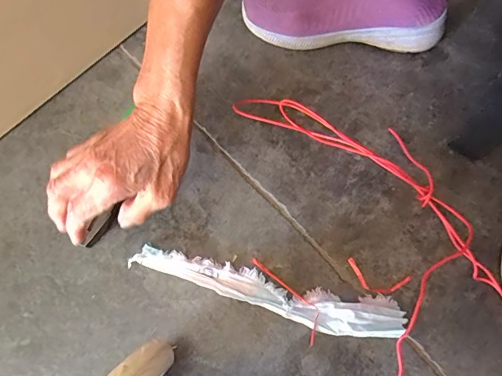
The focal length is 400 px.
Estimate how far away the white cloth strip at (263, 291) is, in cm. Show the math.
Edge pixels: (128, 265), (404, 325)
Actual span ≈ 28.3 cm
Span in the image = √((404 − 128)² + (325 − 265)²) = 282 px
Distance = focal length × actual span / span in the image = 400 × 28.3 / 282 = 40.1 cm
